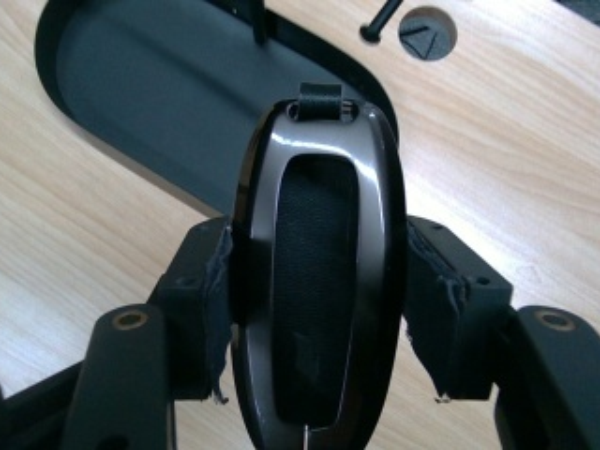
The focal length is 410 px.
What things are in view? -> Gripper jaws, glossy oval fob, dark tray, wooden table
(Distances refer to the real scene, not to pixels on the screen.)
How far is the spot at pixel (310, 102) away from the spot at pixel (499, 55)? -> 32.3 cm.
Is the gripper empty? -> No, it is holding a glossy oval object.
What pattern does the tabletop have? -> Light wood grain
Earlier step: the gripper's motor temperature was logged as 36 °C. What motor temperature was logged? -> 36 °C
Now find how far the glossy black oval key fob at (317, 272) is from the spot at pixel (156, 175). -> 26.7 cm.
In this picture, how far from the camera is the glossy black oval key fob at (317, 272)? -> 9.1 cm.
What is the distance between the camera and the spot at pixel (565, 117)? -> 34.4 cm.
